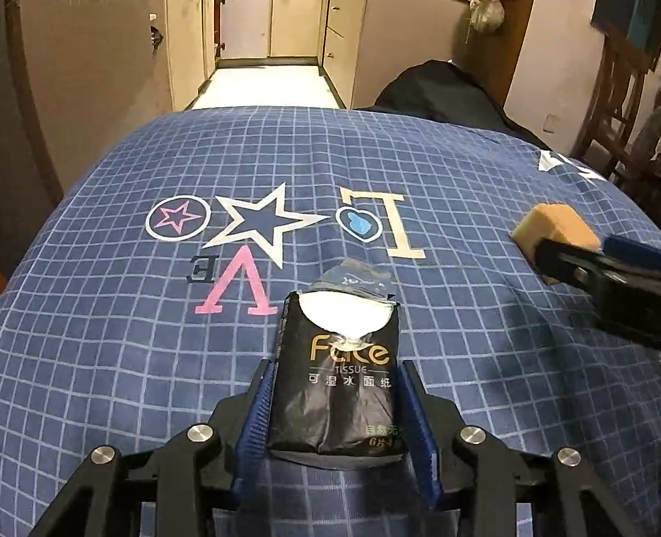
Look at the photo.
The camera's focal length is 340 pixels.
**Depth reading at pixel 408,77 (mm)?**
1170 mm

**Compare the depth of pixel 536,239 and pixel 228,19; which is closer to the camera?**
pixel 536,239

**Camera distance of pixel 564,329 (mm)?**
160 mm

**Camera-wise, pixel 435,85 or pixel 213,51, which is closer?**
pixel 435,85

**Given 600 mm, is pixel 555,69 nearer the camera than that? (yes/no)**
no

